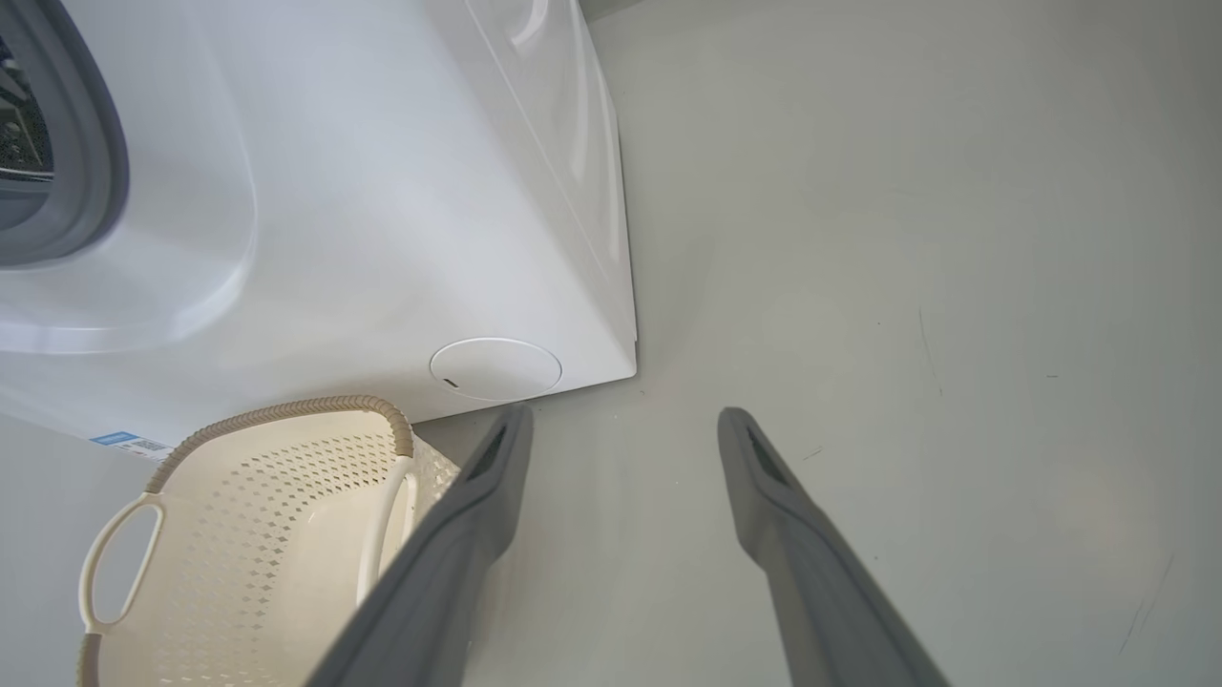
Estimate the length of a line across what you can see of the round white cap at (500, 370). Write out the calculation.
True size ≈ 10.8 cm
Edge pixels: (431, 370), (561, 370)
Size in the image = 561 − 431 = 130 px
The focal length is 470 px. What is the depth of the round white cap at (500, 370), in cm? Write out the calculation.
Distance from the camera = focal length × true size / size in the image = 470 × 10.8 / 130 = 39.0 cm
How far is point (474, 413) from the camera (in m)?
0.474
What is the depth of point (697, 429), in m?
0.383
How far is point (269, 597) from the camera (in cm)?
44.7
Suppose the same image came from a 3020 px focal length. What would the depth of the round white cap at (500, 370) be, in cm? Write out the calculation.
Distance from the camera = focal length × true size / size in the image = 3020 × 10.8 / 130 = 250.9 cm
